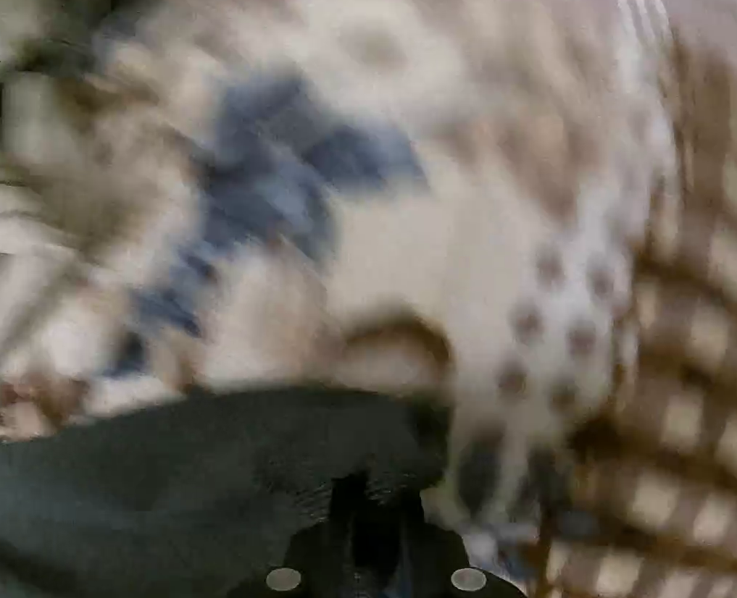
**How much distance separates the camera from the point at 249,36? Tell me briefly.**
About 10.1 centimeters from the camera.

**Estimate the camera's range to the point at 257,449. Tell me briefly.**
About 10.0 centimeters.

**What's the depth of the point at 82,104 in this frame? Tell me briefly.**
Around 10.8 centimeters.

